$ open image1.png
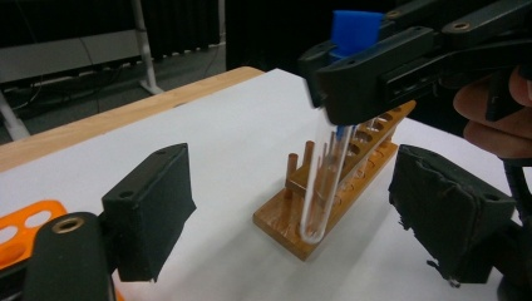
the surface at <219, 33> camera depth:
262.4 centimetres
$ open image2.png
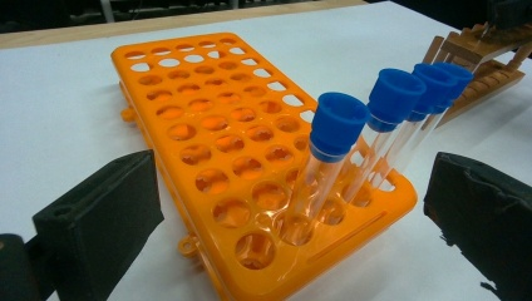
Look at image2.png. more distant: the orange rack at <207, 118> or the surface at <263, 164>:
the orange rack at <207, 118>
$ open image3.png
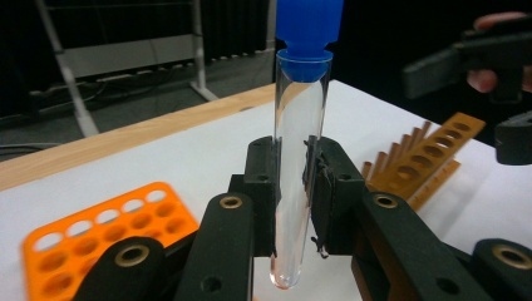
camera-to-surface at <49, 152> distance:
40.8 centimetres
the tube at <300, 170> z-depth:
7.7 centimetres
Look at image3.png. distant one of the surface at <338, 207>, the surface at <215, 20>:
the surface at <215, 20>
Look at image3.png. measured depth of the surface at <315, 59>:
6.2 centimetres
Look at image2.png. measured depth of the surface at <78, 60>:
30.6 centimetres
